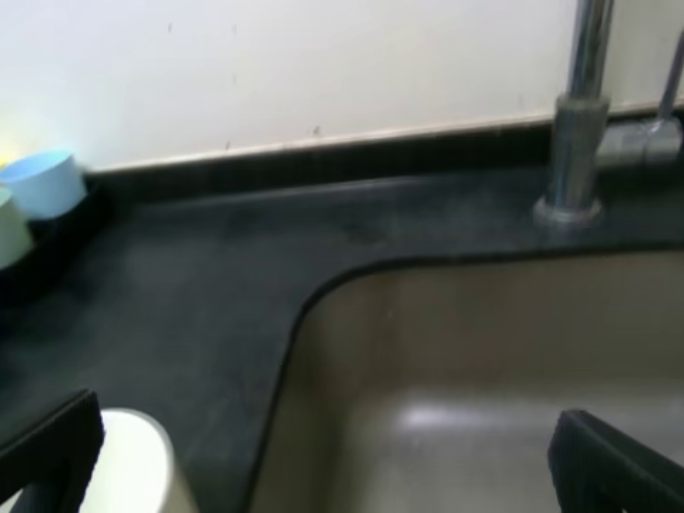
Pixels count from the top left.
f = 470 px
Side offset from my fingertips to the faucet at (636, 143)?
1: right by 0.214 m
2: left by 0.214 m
1
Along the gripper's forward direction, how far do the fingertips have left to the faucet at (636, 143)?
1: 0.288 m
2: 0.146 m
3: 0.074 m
1
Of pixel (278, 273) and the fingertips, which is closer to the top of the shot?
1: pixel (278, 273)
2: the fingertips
1
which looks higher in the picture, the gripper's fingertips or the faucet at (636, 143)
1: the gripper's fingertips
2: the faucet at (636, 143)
2
